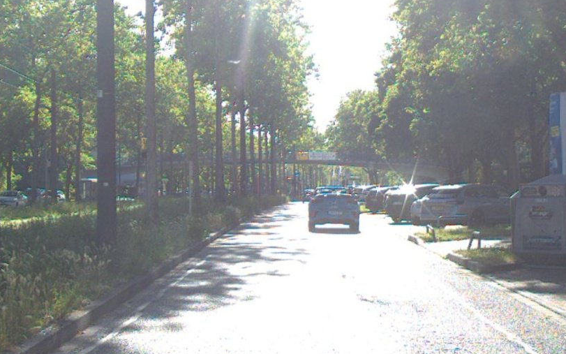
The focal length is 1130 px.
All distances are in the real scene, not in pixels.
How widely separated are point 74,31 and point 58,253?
4970 centimetres

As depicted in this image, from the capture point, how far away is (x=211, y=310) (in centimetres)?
1413

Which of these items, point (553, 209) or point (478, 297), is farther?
point (553, 209)

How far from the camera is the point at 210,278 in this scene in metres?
19.0

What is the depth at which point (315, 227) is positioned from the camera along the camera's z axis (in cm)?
3870

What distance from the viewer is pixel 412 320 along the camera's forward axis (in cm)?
1315

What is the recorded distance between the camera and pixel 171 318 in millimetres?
13296

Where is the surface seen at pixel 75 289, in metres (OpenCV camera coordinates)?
(-2.55, 1.32, 14.01)

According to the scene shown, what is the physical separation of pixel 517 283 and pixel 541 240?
2.46m

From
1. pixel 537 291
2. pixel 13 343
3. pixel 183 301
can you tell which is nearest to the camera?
pixel 13 343

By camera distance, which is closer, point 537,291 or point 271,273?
point 537,291

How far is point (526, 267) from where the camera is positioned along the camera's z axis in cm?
2075

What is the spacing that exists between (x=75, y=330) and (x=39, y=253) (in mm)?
3744

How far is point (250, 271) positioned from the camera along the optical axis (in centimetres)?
2067

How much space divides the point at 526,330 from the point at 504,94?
147ft

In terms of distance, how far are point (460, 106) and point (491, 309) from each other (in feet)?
141

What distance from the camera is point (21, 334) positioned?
1015cm

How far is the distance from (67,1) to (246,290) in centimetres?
4842

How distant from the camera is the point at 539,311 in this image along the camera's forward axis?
14.5 meters

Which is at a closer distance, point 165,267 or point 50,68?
point 165,267

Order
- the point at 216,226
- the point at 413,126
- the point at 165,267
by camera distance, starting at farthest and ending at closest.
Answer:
the point at 413,126, the point at 216,226, the point at 165,267

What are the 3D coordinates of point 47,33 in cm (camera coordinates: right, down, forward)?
(-1247, -727, 6041)

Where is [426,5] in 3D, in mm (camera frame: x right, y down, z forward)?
(5366, -6093, 42049)
